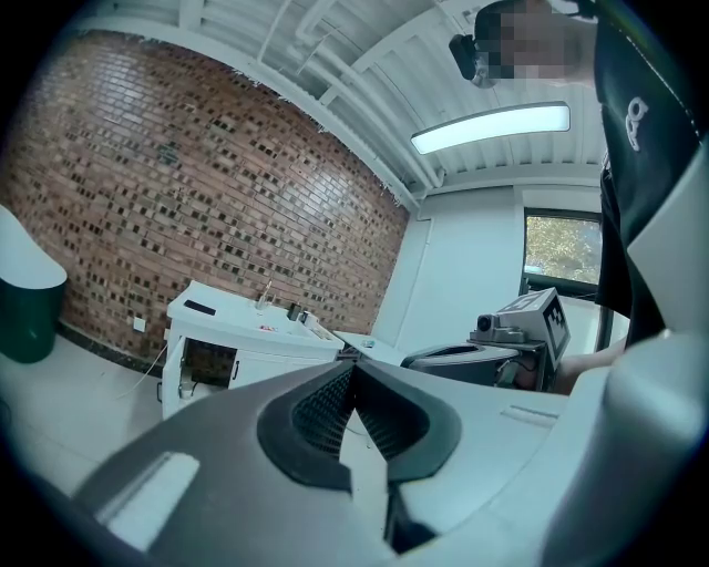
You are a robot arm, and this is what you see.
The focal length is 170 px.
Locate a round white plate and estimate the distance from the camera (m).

Not visible

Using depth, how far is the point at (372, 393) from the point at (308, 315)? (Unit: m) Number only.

1.31

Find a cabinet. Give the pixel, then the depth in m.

(239, 352), 0.73 metres

